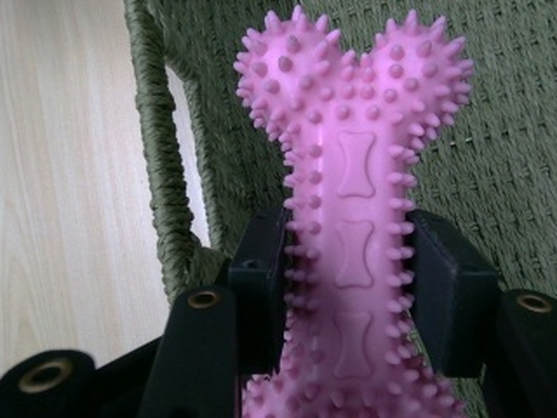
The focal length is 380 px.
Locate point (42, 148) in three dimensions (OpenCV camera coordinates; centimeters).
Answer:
(-16.7, -4.3, 28.2)

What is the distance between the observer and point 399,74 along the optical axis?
7.1cm

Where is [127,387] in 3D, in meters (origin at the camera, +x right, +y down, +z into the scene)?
(-0.024, 0.029, 0.063)

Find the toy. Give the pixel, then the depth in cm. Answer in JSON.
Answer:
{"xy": [354, 187], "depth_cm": 7.3}

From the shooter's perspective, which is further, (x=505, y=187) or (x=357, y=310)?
(x=505, y=187)

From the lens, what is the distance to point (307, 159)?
76mm

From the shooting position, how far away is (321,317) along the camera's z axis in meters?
0.07

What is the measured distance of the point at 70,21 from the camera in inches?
11.57

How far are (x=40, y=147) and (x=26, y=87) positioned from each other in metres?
0.05

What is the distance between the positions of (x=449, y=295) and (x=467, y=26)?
0.22m

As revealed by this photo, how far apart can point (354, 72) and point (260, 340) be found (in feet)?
0.18

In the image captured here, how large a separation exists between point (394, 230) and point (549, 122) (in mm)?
194

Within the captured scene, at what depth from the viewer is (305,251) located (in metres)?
0.07

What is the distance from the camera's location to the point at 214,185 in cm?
17.1

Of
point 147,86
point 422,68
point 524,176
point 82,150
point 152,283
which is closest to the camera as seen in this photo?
point 422,68

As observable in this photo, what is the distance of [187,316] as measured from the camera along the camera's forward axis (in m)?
0.06

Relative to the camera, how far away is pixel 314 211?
75 mm

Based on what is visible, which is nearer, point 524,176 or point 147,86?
point 147,86
